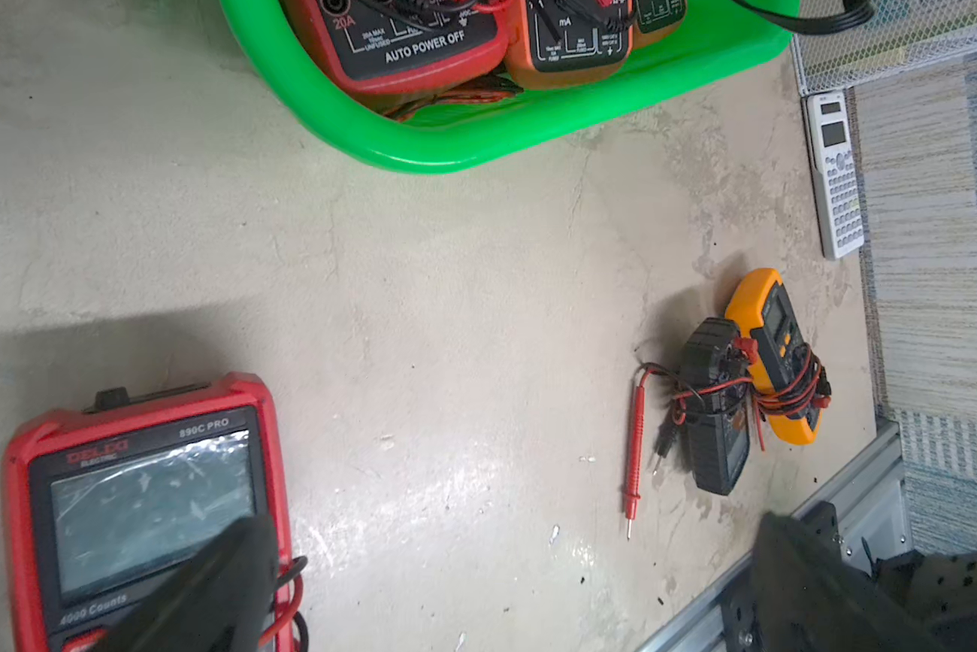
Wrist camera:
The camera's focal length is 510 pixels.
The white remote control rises 16 millimeters from the tabletop.
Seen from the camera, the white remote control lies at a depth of 555 millimeters.
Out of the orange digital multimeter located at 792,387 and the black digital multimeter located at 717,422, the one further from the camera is the orange digital multimeter.
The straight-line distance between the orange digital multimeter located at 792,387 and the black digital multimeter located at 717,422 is 106 millimeters.
